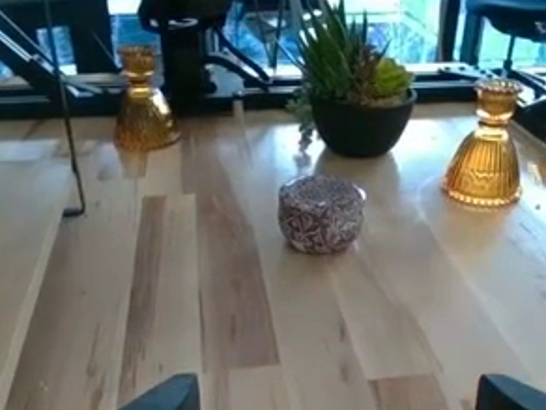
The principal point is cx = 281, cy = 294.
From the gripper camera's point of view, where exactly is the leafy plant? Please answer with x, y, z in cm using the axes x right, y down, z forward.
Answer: (5.5, -19.7, 55.0)
